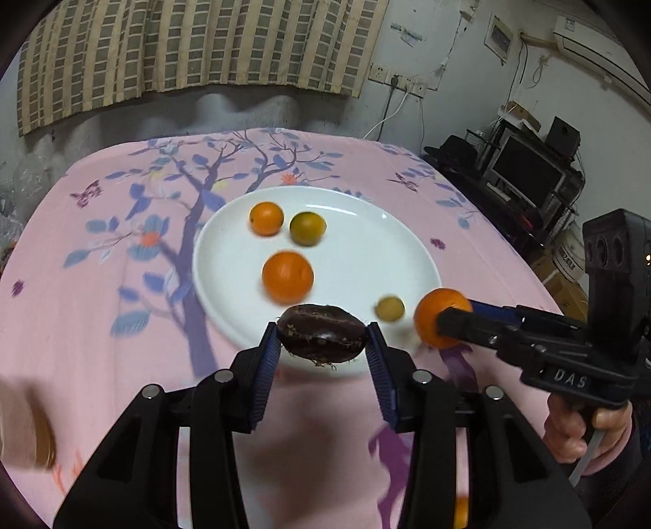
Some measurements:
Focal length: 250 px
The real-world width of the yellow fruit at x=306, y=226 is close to 4.0 cm.
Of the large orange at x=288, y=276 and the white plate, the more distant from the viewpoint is the white plate.
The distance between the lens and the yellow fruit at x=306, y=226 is 26.9 cm.
